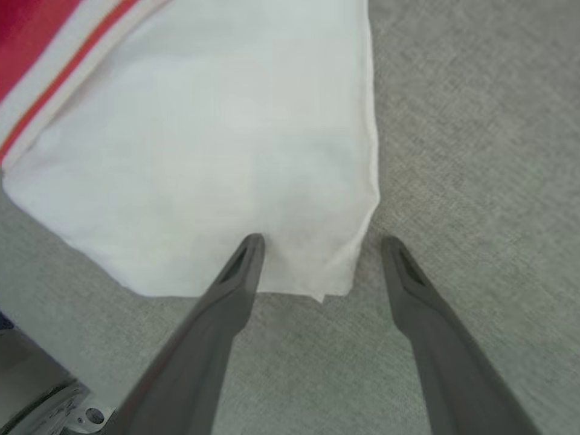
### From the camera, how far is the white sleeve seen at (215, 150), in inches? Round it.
Roughly 4 inches.

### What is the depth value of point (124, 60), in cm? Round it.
Roughly 10 centimetres.

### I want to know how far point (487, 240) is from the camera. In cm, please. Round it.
Roughly 9 centimetres.

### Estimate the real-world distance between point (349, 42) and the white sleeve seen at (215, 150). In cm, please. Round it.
Roughly 5 centimetres.

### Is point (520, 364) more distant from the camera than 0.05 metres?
Yes.

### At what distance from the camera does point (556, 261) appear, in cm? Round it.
Roughly 9 centimetres.

